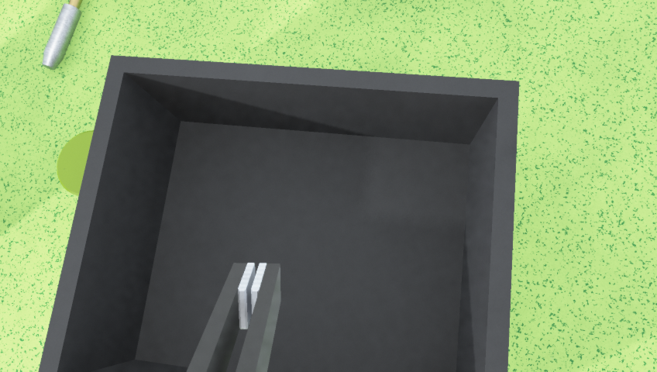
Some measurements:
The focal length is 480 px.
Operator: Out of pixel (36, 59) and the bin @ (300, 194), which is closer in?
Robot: The bin @ (300, 194).
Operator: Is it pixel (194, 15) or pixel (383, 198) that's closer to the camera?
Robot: Pixel (383, 198).
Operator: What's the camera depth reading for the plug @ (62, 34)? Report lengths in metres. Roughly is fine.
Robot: 0.25 m.
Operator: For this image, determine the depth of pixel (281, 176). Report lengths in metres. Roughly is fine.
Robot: 0.23 m.
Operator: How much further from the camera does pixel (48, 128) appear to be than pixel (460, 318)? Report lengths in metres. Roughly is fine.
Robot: 0.05 m.
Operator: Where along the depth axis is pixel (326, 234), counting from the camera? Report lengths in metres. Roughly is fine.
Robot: 0.22 m.
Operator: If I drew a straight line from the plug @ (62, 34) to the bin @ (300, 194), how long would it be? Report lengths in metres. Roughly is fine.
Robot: 0.15 m.
